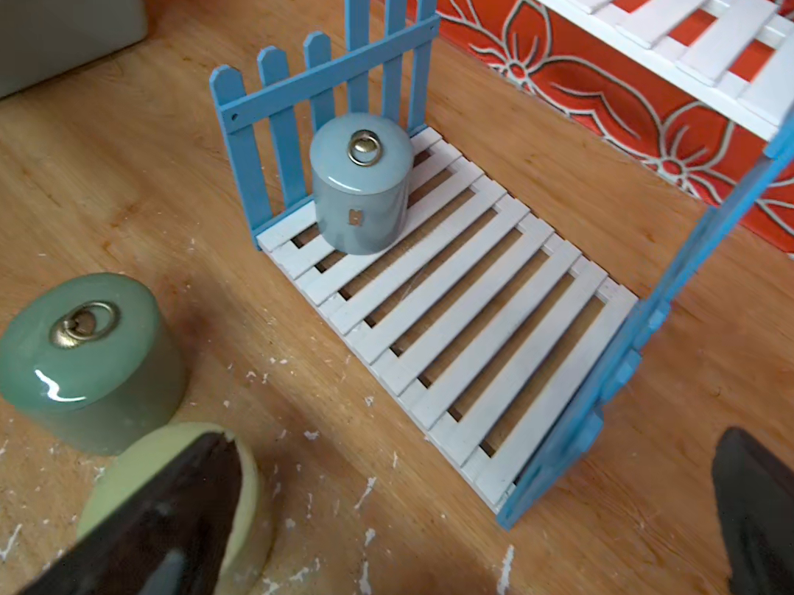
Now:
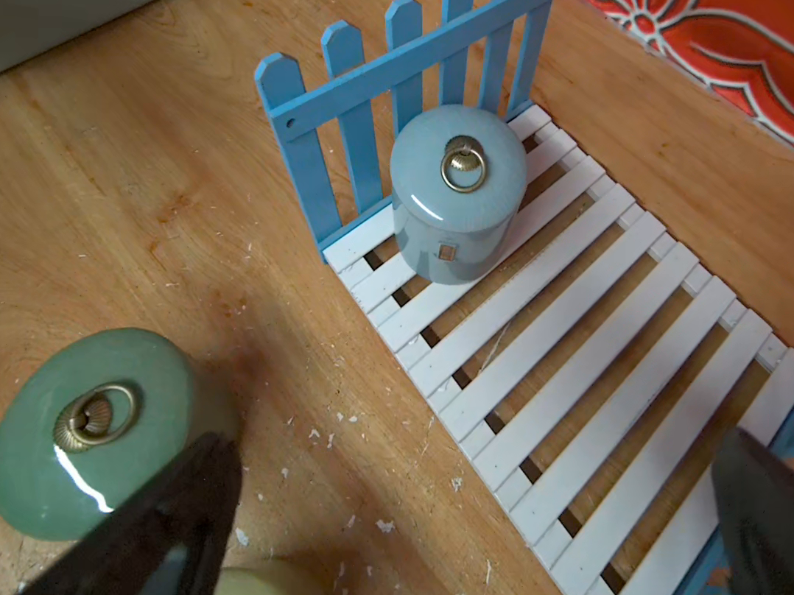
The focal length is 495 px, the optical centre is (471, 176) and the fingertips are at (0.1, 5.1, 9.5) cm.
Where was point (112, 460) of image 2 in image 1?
[98, 352]
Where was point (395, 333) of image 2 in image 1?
[317, 293]
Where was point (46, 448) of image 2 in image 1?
[43, 346]
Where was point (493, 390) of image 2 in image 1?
[395, 328]
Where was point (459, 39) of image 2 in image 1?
[359, 64]
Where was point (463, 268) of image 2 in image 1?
[370, 243]
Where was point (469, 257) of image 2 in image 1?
[374, 230]
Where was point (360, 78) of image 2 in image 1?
[286, 87]
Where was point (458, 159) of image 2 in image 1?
[360, 144]
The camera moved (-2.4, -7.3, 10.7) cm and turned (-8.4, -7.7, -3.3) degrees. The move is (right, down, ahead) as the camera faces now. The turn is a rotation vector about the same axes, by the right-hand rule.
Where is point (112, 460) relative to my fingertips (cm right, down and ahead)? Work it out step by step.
Match in image 1: (98, 352)
Lens distortion: small
Without the rotation = (98, 352) rotated by (8.4, 7.7, 3.3) degrees = (198, 246)
Parallax in y = 246 - 460 = -214 px
Pixels from centre = 246 - 176 = 70 px
Depth = (focal length × move down - pixels from centre × move ahead) / parallax = (495 × (-7.3) - 70 × 10.7) / (-214) = (-3613.5 - 749) / (-214) = -4362.5 / (-214) = 20.4 cm
Right of the camera ≈ -14.8 cm
Down from the camera ≈ 11.0 cm
From the fingertips = (right, down, depth) - fingertips = (-14.8, 11.0, 20.4) - (0.1, 5.1, 9.5) = (-14.9, 5.9, 10.9) cm
Would closing now pinch that exact spot? no
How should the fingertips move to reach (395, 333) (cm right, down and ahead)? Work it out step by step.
Match in image 1: (317, 293)
Lens distortion: small
Without the rotation = (317, 293) rotated by (8.4, 7.7, 3.3) degrees = (386, 209)
Parallax in y = 209 - 333 = -124 px
Pixels from centre = 209 - 176 = 33 px
Depth = (focal length × move down - pixels from centre × move ahead) / parallax = (495 × (-7.3) - 33 × 10.7) / (-124) = (-3613.5 - 353.1) / (-124) = -3966.6 / (-124) = 32.0 cm
Right of the camera ≈ -4.9 cm
Down from the camera ≈ 9.5 cm
From the fingertips = (right, down, depth) - fingertips = (-4.9, 9.5, 32.0) - (0.1, 5.1, 9.5) = (-5.0, 4.4, 22.5) cm
Would closing now pinch that exact spot? no
